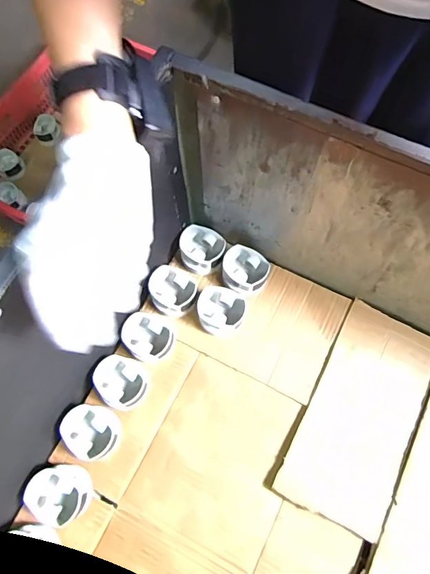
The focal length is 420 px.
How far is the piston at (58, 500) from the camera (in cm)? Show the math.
Edges: (22, 495), (93, 495)
Actual span ≈ 10.0 cm
Span in pixels = 93 − 22 = 71 px
Depth = focal length × actual span ÷ span in pixels = 420 × 10.0 ÷ 71 = 59.2 cm
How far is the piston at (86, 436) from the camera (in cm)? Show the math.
Edges: (58, 429), (121, 429)
Actual span ≈ 9.3 cm
Span in pixels = 121 − 58 = 63 px
Depth = focal length × actual span ÷ span in pixels = 420 × 9.3 ÷ 63 = 62.0 cm
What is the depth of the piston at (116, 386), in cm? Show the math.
Edges: (91, 381), (148, 381)
Actual span ≈ 8.7 cm
Span in pixels = 148 − 91 = 57 px
Depth = focal length × actual span ÷ span in pixels = 420 × 8.7 ÷ 57 = 64.1 cm
